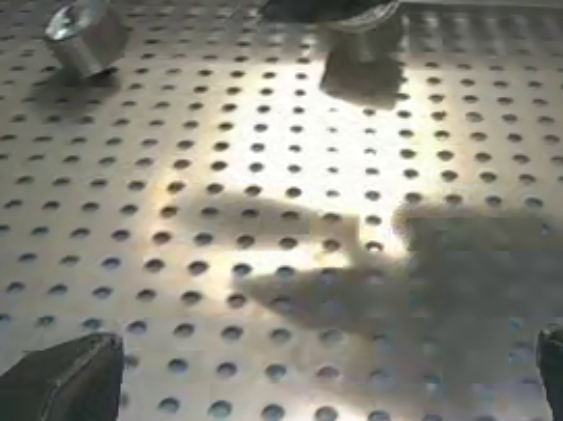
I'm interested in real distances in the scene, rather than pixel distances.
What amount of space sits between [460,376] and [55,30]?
244mm

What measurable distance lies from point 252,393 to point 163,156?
128mm

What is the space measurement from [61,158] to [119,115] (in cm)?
3.8

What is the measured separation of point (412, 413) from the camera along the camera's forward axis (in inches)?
8.94

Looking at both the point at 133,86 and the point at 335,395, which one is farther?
the point at 133,86

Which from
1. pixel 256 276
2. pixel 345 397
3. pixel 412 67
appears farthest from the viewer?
pixel 412 67

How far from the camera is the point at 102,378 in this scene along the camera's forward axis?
0.305 feet

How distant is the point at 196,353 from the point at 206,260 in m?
0.04

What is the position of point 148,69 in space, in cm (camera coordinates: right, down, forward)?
(-6.3, -6.5, 38.6)

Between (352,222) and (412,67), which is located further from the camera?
(412,67)

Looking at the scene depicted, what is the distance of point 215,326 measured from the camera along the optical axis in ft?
0.84

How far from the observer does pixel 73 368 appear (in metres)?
0.09

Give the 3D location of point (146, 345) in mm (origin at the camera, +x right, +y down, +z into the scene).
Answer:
(-42, 42, 248)

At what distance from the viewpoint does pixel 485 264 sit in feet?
0.91

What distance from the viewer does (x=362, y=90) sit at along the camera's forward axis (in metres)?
0.37

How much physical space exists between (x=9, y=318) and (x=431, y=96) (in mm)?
207

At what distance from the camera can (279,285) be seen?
0.27 metres

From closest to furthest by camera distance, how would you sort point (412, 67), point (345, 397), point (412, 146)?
1. point (345, 397)
2. point (412, 146)
3. point (412, 67)

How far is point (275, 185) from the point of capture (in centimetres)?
31.5

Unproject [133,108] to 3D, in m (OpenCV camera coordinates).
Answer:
(-0.065, -0.044, 0.360)

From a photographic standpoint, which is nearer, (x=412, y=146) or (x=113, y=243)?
(x=113, y=243)

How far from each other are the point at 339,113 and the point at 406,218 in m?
0.08

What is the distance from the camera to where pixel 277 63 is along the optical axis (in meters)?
0.39
